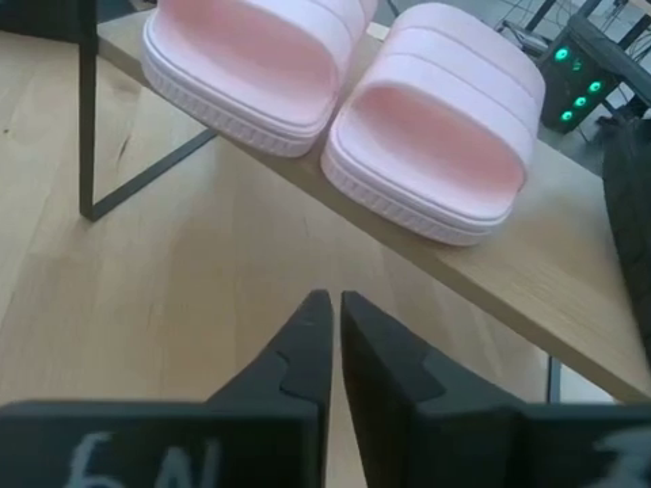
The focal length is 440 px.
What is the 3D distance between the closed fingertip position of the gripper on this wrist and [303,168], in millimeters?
96

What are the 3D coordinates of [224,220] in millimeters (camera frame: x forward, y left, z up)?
(363, 85, 20)

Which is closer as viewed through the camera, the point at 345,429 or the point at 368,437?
the point at 368,437

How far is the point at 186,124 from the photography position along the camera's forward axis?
0.420 m

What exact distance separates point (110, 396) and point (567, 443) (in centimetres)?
26.2

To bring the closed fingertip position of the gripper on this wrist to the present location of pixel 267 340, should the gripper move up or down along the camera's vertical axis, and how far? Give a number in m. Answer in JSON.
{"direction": "down", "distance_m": 0.051}

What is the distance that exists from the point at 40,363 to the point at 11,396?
0.070 ft

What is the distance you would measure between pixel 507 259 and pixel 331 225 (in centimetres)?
20.9

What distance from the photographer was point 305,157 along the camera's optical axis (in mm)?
191

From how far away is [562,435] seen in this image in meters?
0.036

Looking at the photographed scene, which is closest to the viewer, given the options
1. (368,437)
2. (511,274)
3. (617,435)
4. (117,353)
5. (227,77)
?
(617,435)

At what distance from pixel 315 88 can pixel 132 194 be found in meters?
0.213

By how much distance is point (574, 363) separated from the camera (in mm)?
210

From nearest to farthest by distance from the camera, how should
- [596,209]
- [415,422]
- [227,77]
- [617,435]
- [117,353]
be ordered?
1. [617,435]
2. [415,422]
3. [227,77]
4. [117,353]
5. [596,209]

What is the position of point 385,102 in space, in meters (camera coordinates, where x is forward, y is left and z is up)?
(0.190, -0.026, 0.061)

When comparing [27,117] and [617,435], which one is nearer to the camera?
[617,435]

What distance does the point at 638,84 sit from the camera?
3.132 metres

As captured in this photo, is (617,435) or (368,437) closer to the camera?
(617,435)

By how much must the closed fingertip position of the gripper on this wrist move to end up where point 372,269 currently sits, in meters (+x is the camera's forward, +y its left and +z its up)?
(0.289, -0.037, -0.004)

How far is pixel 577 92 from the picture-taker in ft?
11.120

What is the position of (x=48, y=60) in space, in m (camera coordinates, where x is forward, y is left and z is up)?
(0.396, 0.262, 0.174)

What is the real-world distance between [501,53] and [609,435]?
0.718 feet

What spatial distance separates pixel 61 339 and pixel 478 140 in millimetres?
251

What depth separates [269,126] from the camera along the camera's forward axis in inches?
6.92

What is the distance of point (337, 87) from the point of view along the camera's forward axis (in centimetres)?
19.5

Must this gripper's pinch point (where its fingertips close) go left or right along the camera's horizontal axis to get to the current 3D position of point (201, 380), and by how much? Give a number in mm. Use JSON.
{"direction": "left", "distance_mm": 83}

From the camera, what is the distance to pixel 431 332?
1.248 feet
